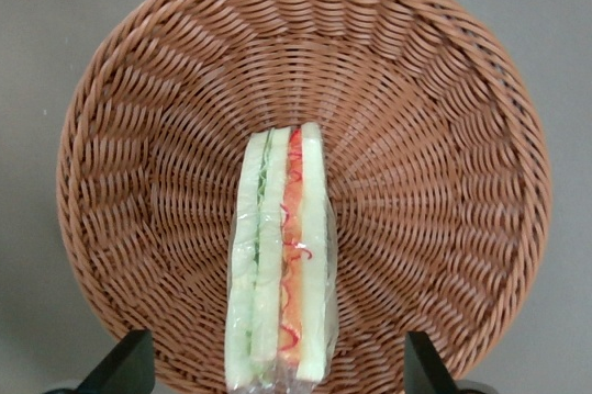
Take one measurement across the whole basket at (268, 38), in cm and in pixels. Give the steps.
Real size ≈ 29.0 cm
Edge pixels: (57, 188), (549, 188)
Size in pixels = 549 − 57 = 492 px
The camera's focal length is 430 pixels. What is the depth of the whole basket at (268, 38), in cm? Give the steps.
Distance = focal length × real size ÷ size in pixels = 430 × 29.0 ÷ 492 = 25.3 cm
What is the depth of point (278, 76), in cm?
27.5
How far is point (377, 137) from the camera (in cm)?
27.9
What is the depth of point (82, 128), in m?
0.248
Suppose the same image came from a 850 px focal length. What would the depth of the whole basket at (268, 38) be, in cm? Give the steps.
Distance = focal length × real size ÷ size in pixels = 850 × 29.0 ÷ 492 = 50.1 cm
